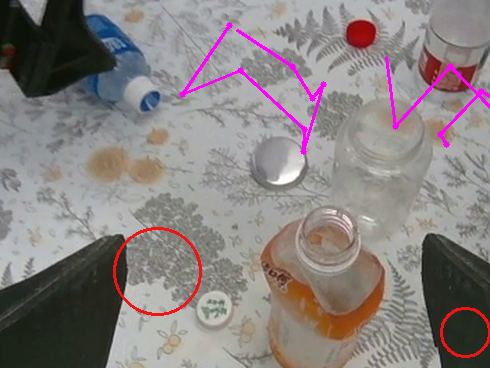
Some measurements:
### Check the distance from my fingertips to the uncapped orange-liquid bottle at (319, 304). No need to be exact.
approximately 14 centimeters

